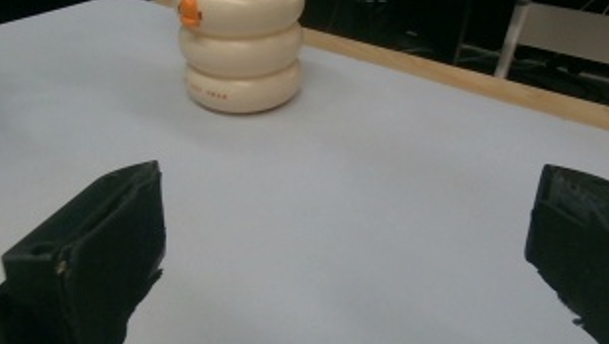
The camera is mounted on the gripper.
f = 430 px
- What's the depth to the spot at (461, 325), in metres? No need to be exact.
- About 0.21 m.
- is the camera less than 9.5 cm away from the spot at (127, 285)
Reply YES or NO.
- YES
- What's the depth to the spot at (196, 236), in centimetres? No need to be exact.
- Close to 25 cm.
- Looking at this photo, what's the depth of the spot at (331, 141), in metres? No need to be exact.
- The depth is 0.33 m.
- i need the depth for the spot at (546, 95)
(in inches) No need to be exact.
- It's 17 in away.
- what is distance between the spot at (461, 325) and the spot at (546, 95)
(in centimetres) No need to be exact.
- The distance is about 33 cm.
